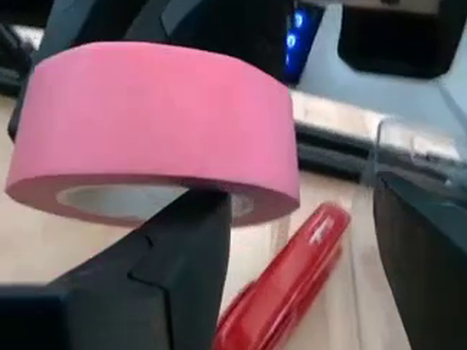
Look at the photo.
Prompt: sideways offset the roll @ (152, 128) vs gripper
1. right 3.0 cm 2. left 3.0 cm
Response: 2

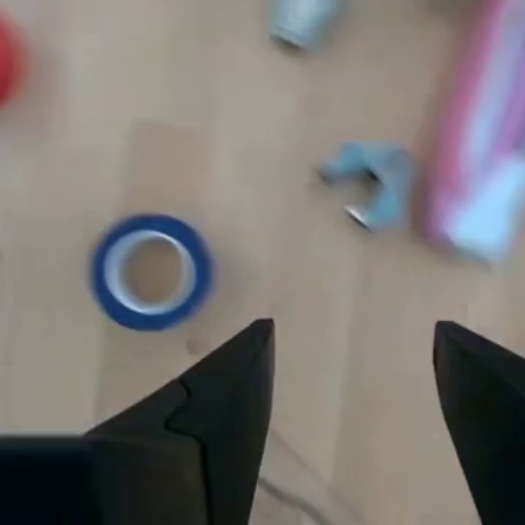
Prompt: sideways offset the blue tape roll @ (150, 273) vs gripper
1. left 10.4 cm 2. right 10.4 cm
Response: 1

